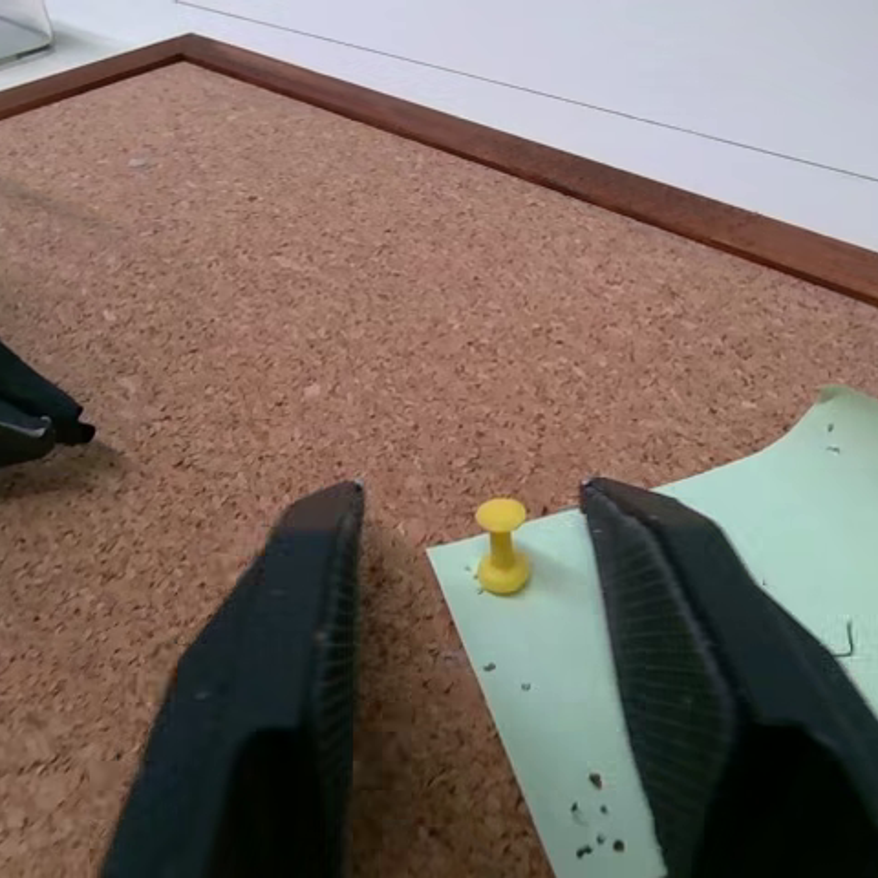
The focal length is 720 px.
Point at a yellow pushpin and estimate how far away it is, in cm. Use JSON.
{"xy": [502, 542], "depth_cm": 9.7}
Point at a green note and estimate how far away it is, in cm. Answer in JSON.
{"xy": [778, 566], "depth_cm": 10.2}
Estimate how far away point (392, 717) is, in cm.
8.9
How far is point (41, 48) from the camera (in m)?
0.313
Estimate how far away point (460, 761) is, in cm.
8.5
